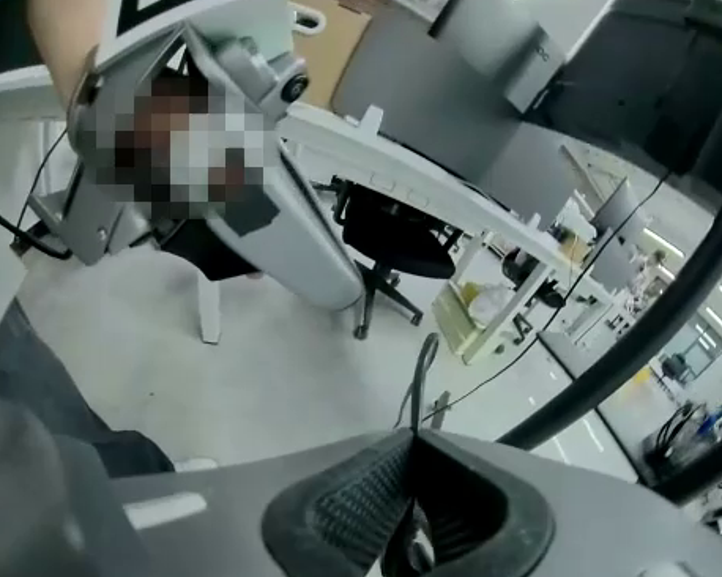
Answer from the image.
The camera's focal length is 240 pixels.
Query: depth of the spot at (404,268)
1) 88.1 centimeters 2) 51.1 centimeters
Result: 1) 88.1 centimeters
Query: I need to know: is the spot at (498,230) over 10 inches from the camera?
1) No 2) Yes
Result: 2) Yes
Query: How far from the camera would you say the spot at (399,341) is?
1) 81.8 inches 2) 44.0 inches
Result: 2) 44.0 inches
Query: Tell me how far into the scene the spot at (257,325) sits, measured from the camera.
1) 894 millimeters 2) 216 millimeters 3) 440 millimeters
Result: 1) 894 millimeters
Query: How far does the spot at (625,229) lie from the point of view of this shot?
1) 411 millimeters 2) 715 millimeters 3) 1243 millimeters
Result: 2) 715 millimeters
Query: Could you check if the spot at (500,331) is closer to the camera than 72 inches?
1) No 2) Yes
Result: 2) Yes
